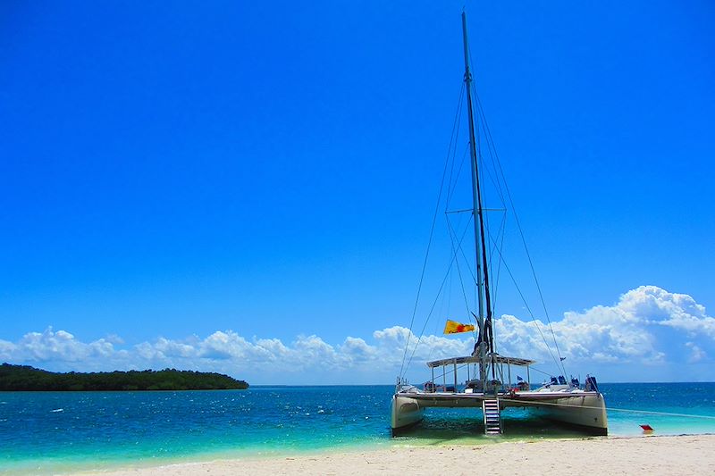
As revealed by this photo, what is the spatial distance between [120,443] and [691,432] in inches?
1022

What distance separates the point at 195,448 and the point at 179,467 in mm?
7165

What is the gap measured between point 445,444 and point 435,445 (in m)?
0.41

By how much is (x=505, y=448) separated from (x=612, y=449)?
309 cm

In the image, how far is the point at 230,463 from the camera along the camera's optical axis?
17.0 m

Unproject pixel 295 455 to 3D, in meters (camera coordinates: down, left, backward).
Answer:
(7.99, 2.29, -20.28)

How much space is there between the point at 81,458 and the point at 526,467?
671 inches

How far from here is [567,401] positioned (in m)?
22.3

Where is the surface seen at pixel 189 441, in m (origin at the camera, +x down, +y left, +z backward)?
(9.78, 8.04, -26.45)

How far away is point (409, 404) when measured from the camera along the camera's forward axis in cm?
2319

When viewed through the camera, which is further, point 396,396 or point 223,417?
point 223,417

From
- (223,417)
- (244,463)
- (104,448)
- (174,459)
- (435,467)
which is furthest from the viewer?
(223,417)

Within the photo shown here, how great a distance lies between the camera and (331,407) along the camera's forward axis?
204 feet

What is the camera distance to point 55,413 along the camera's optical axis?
166 feet

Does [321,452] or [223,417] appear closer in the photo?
[321,452]

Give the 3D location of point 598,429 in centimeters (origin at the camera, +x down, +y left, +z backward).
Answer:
(738, -930, -2128)

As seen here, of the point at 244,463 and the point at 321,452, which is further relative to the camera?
the point at 321,452

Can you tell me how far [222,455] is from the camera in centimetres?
2103

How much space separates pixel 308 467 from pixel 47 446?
1725 centimetres

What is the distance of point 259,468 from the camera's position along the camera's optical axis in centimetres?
1547

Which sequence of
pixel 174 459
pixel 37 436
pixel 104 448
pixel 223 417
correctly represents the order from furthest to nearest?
1. pixel 223 417
2. pixel 37 436
3. pixel 104 448
4. pixel 174 459

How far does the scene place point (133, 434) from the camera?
3052cm

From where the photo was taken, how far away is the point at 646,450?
52.1 ft
